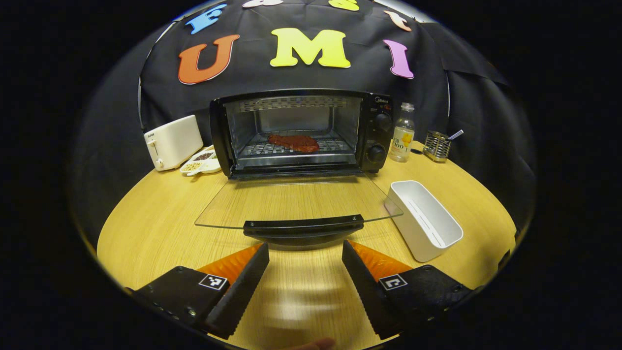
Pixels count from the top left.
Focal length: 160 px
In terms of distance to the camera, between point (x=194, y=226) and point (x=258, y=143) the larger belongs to point (x=258, y=143).
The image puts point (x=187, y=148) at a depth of 16.0 in.
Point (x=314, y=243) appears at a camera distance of 6.5 in.
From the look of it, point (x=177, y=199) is 9.8 in from the camera.
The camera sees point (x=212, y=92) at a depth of 18.7 in.
